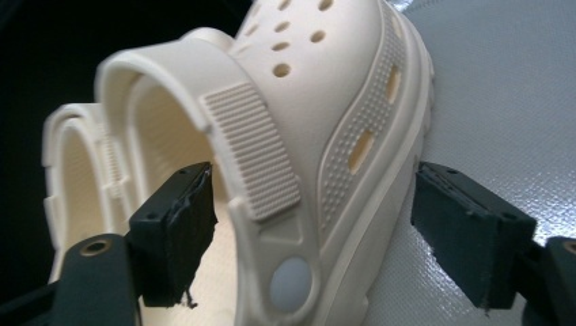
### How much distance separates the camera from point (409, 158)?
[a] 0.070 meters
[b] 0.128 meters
[b] 0.128 meters

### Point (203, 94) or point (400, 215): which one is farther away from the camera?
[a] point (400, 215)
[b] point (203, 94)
[a] point (400, 215)

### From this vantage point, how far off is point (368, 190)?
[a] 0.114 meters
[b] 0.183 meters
[a] 0.114 meters

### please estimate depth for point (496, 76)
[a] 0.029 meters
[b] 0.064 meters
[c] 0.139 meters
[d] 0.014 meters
[c] 0.139 meters

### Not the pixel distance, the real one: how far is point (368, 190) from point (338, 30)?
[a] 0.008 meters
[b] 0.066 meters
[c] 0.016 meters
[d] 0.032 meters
[b] 0.066 meters

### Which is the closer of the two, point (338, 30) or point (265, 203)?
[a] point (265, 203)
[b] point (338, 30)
[a] point (265, 203)

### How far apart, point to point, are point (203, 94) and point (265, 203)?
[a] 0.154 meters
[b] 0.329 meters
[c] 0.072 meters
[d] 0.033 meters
[d] 0.033 meters

